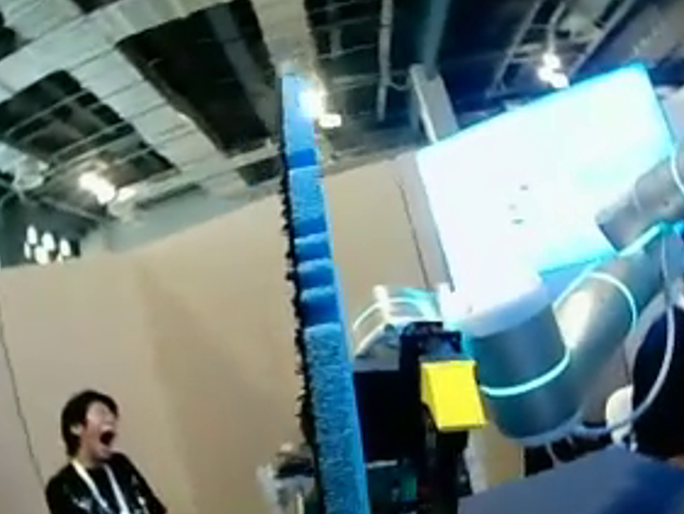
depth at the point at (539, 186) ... 72.1in
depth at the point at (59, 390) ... 86.3in
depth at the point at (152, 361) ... 104.0in
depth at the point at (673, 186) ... 20.2in
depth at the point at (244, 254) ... 100.6in
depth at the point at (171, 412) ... 101.3in
